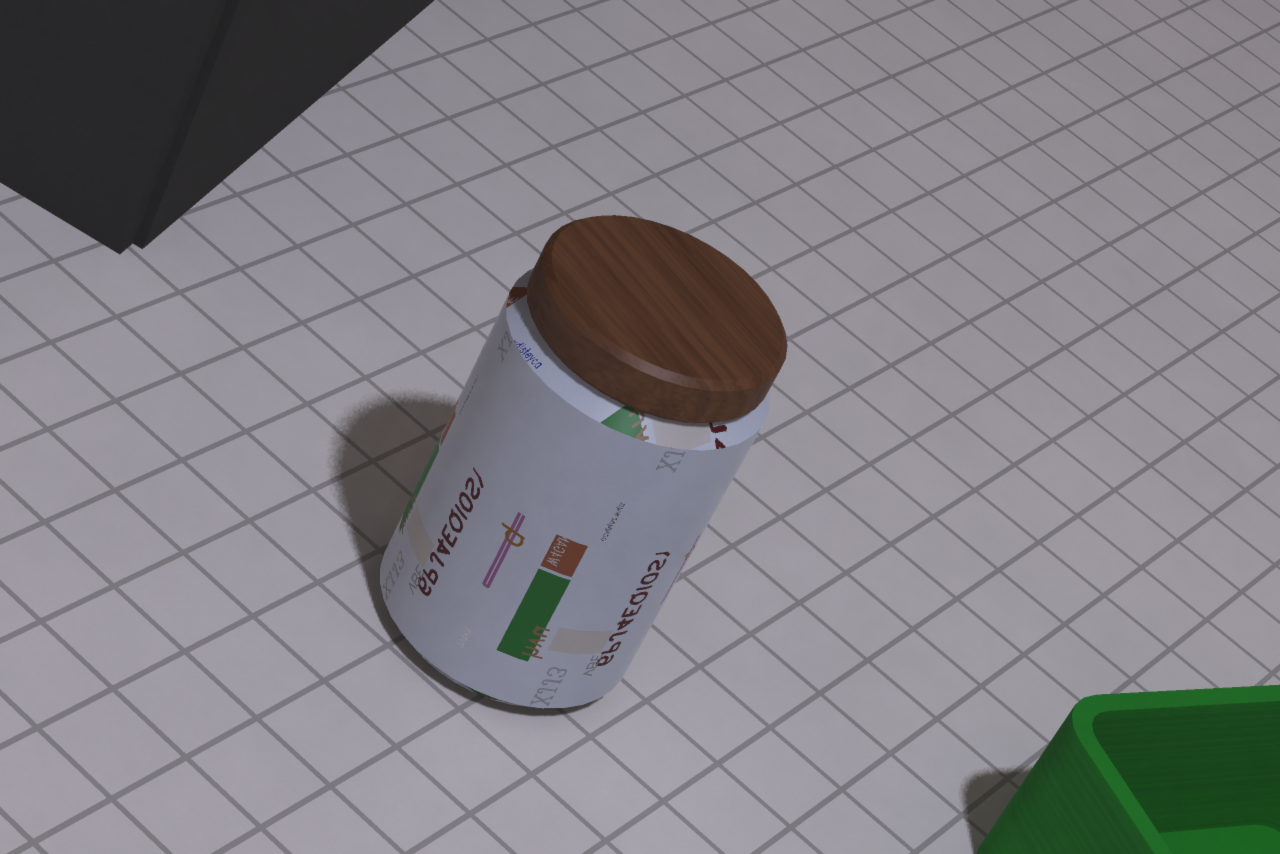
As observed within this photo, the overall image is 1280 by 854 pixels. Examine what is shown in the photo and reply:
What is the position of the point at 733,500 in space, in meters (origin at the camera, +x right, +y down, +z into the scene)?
(0.029, 0.023, 1.010)

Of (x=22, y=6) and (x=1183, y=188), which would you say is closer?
(x=22, y=6)

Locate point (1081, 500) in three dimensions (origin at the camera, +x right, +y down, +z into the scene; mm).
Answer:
(150, 25, 1091)

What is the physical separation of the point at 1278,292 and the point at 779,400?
289 millimetres

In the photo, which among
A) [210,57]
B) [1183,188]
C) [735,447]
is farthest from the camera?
[1183,188]

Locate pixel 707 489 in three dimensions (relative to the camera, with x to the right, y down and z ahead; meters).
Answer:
(0.018, 0.017, 0.853)

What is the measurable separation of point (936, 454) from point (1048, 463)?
47 mm

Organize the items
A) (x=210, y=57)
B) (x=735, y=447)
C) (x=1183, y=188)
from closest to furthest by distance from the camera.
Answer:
1. (x=735, y=447)
2. (x=210, y=57)
3. (x=1183, y=188)

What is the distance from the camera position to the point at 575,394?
83.0 centimetres

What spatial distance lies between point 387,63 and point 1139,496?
0.30 metres

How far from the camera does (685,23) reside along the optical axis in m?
1.24

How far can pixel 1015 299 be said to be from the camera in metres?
1.18

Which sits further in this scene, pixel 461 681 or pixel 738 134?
pixel 738 134

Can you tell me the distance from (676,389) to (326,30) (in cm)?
27.8

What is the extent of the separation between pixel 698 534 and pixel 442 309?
185 millimetres

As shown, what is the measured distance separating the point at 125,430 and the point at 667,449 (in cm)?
17.7

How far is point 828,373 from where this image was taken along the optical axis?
108.8cm

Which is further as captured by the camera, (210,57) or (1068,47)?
(1068,47)

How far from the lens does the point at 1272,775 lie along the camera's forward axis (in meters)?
0.97

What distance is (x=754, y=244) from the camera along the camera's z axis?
1.13m

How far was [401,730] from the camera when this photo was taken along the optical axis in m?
0.87

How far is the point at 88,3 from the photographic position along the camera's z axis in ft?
3.09

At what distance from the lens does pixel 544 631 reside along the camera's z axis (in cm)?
87.0
